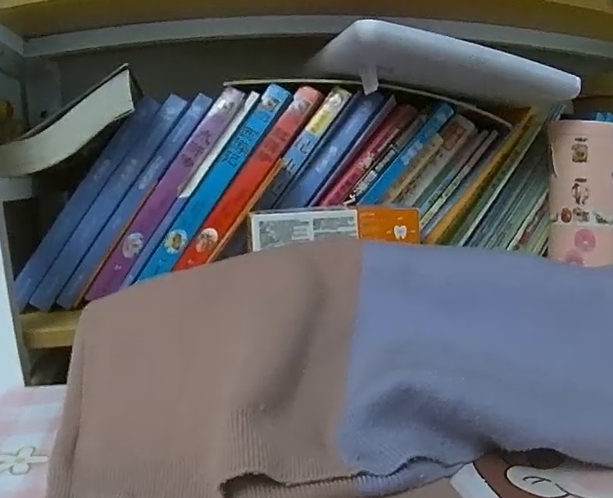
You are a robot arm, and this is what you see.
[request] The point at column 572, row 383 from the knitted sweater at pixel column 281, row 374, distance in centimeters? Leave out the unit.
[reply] 16.3
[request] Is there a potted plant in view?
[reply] No, there is no potted plant in view.
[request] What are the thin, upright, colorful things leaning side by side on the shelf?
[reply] A row of books
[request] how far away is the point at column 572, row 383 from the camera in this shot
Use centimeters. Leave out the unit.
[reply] 31.1
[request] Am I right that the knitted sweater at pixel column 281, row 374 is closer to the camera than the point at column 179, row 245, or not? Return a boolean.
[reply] true
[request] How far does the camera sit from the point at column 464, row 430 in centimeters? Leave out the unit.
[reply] 29.6
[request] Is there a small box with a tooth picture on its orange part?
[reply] Yes, a small box has a white tooth picture on its orange part.
